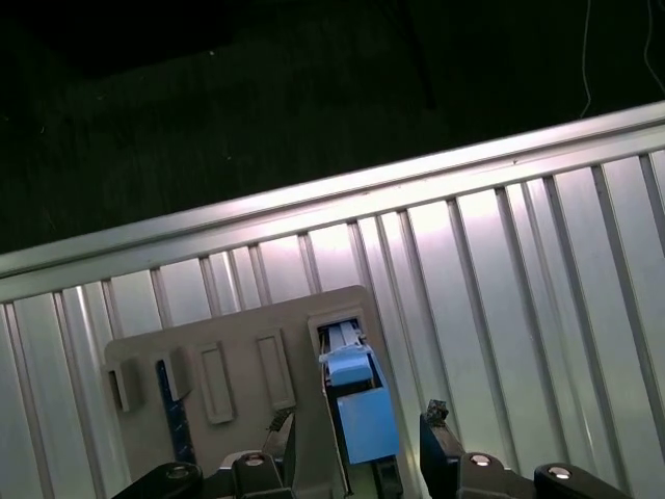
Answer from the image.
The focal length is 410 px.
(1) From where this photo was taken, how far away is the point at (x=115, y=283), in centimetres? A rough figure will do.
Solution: That's 32 centimetres.
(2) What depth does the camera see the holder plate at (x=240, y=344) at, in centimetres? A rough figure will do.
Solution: 31 centimetres, roughly.
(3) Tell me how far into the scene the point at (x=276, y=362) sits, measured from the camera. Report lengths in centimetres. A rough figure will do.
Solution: About 30 centimetres from the camera.
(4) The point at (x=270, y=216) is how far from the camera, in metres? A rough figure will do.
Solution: It's about 0.32 metres away.
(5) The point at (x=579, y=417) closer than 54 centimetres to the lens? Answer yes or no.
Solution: yes
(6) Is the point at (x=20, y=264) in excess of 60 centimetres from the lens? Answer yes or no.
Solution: no
